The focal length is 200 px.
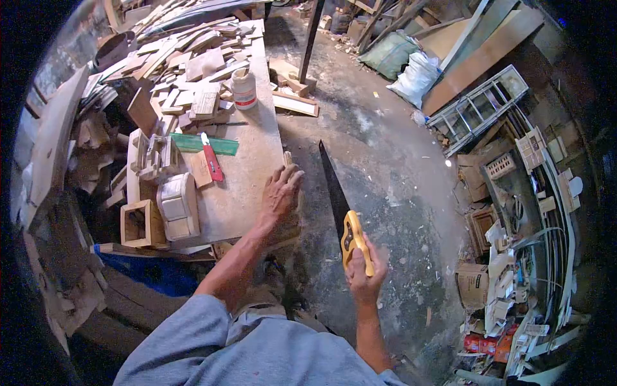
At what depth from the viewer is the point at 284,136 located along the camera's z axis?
1.583m

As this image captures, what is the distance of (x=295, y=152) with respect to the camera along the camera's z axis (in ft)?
5.087

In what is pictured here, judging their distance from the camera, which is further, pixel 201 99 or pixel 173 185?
pixel 201 99

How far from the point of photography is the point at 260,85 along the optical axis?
0.605 meters

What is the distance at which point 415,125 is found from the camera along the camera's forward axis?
1.923 meters

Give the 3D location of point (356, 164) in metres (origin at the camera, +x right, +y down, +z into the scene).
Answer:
(0.366, -0.300, 1.650)

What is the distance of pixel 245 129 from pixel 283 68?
156.6cm

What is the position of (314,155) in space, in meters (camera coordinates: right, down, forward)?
(0.008, -0.351, 1.576)

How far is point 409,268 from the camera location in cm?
144.3

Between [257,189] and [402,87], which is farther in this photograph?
[402,87]

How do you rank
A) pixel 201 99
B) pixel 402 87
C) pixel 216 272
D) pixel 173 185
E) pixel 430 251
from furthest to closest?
pixel 402 87
pixel 430 251
pixel 201 99
pixel 173 185
pixel 216 272

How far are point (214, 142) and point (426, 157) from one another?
207.4cm

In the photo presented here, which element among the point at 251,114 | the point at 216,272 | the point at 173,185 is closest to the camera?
the point at 216,272

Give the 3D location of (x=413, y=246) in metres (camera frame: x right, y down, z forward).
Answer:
(0.853, 0.405, 1.503)

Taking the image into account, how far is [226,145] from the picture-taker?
520mm

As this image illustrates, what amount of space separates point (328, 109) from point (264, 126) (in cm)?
139.0

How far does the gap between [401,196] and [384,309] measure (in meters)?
0.977

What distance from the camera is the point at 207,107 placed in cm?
47.9

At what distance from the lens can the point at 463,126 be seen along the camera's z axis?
158.2cm

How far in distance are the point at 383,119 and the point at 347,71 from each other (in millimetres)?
765

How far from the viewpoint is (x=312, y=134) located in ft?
5.338

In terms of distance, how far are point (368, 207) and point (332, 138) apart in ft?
2.235

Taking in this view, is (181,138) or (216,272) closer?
(216,272)
